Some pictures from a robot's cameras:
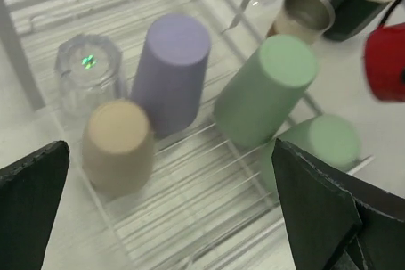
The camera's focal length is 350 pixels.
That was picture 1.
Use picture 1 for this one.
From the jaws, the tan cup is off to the left as seen in the photo.
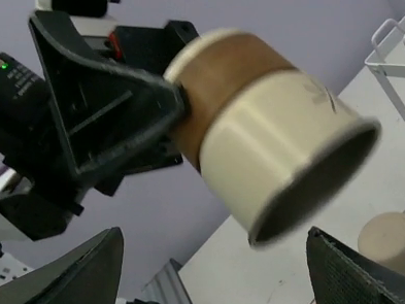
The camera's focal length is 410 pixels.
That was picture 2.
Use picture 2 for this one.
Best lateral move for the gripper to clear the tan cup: left.
